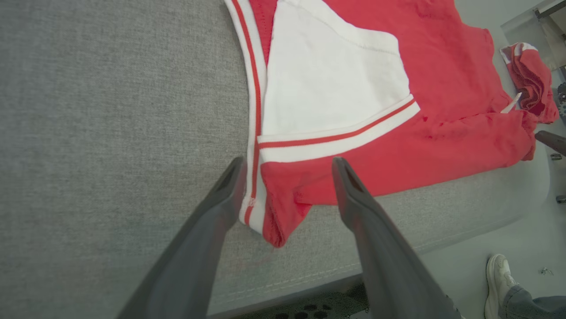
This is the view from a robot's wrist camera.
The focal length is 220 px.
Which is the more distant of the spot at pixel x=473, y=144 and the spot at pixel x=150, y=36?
The spot at pixel x=473, y=144
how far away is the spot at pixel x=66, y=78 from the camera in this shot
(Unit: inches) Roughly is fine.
Around 4 in
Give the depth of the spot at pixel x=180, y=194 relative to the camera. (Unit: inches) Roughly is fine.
Around 5 in
